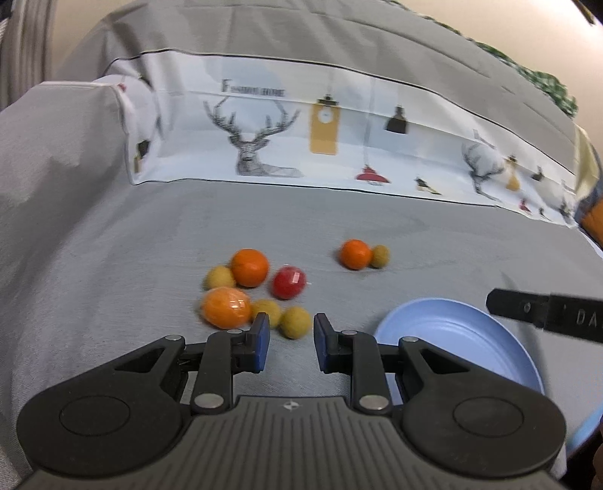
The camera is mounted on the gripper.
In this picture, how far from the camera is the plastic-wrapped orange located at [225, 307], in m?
Approximately 0.213 m.

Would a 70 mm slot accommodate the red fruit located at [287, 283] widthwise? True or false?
true

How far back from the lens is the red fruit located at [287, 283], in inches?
That's 10.3 in.

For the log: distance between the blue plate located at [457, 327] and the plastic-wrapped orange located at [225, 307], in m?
It comes to 0.232 m.

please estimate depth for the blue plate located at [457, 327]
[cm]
I'd say 25.2 cm.

